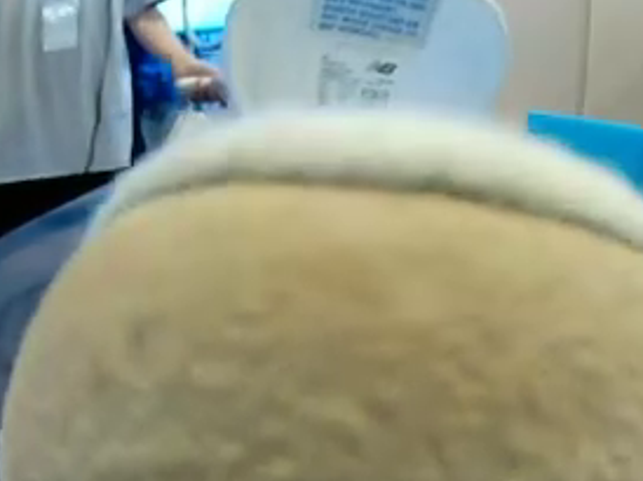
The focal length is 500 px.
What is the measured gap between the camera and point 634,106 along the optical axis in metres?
1.739

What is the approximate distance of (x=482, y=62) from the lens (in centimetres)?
14.0

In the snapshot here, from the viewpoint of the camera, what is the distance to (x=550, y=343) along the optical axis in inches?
1.55

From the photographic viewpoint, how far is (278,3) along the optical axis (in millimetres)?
126

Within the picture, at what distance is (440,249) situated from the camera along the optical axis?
0.043m

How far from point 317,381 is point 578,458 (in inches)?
0.94

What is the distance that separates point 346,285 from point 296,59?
113 mm

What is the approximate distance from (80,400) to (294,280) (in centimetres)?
2.3

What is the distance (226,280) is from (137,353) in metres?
0.010

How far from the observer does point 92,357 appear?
42 mm

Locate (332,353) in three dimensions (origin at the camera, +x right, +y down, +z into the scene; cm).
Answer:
(0.1, 0.9, 3.9)

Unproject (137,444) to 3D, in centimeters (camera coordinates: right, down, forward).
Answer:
(-1.6, 1.7, 3.8)

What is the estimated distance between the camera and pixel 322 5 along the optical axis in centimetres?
13.0

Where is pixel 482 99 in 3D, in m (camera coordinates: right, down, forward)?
(0.049, -0.046, 0.147)

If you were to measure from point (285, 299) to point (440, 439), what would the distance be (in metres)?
0.017

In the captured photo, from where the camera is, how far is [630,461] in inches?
1.39

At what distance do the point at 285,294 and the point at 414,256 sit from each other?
1.2cm

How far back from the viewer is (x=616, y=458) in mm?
35
